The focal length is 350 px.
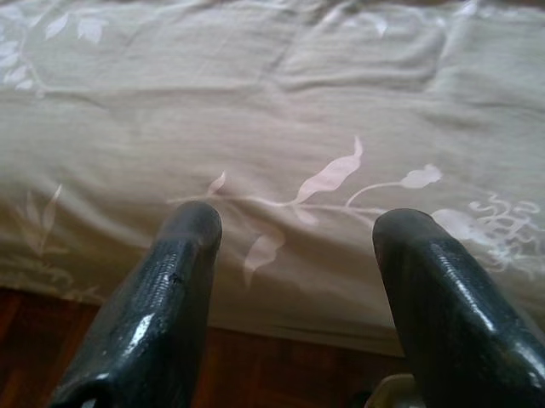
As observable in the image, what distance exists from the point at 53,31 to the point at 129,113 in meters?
0.158

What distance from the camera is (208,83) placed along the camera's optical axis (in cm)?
31.7

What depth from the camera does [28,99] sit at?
0.331 metres

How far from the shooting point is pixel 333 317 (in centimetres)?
27.3

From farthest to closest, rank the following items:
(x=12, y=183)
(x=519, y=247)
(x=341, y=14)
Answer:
(x=341, y=14) > (x=12, y=183) > (x=519, y=247)

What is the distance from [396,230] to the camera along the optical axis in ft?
0.300

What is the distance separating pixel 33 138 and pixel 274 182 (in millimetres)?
229

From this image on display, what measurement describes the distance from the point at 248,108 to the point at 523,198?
223 mm

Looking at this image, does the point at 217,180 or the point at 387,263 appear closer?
the point at 387,263

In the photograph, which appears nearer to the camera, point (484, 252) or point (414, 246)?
point (414, 246)

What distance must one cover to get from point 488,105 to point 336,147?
0.420 ft

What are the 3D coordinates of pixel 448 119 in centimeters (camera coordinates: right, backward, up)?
(13.9, -27.6, 6.8)

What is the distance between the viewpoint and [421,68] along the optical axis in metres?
0.301

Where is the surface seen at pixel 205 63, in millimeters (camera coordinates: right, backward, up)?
(-67, -327, 134)

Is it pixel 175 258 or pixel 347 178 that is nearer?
pixel 175 258

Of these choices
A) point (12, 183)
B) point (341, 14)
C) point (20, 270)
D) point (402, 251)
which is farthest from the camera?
point (20, 270)

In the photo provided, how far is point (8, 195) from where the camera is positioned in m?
0.302

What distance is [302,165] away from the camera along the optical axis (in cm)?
27.3

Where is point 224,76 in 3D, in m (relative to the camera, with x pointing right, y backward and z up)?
(-0.048, -0.319, 0.118)

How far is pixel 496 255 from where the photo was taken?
9.17 inches

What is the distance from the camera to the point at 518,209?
23.9 centimetres

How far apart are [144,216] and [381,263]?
22.3 centimetres

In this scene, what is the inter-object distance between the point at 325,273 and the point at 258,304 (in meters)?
0.068
